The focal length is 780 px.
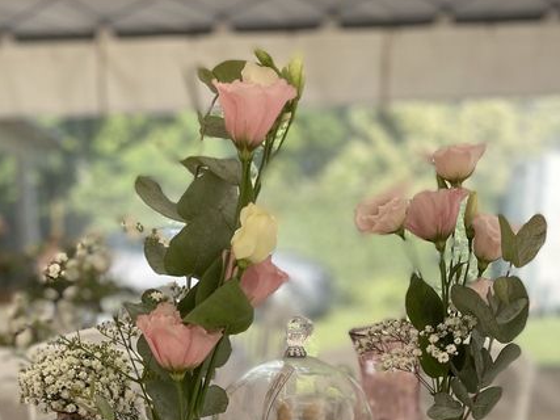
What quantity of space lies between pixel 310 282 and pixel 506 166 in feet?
4.36

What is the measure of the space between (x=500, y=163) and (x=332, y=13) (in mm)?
1345

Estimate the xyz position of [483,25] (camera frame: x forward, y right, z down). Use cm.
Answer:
(375, 95, -86)

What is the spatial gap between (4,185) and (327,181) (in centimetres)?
189

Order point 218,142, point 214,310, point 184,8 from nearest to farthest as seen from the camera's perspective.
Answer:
point 214,310 < point 218,142 < point 184,8

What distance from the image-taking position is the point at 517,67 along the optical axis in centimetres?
377

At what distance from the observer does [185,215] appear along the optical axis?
0.71 meters

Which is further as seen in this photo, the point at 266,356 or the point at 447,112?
the point at 447,112

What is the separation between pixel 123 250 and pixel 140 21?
50.1 inches

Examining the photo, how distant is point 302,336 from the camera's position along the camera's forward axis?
0.95m

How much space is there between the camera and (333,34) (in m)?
3.73

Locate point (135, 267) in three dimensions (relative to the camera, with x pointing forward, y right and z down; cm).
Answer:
(432, -81, 32)

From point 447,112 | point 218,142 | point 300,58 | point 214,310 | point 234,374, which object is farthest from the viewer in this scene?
point 447,112

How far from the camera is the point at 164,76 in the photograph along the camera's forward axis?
3771mm

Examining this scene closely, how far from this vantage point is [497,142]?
4.35m

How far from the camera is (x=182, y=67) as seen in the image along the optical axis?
12.3ft

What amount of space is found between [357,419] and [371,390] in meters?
0.15

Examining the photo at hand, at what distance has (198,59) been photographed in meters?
3.76

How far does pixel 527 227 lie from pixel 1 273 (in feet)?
9.67

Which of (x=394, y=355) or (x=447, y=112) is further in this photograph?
(x=447, y=112)

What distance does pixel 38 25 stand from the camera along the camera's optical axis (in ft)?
12.4

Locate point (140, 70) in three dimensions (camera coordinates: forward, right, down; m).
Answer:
(3.77, -0.68, -0.68)

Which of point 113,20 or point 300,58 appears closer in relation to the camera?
point 300,58
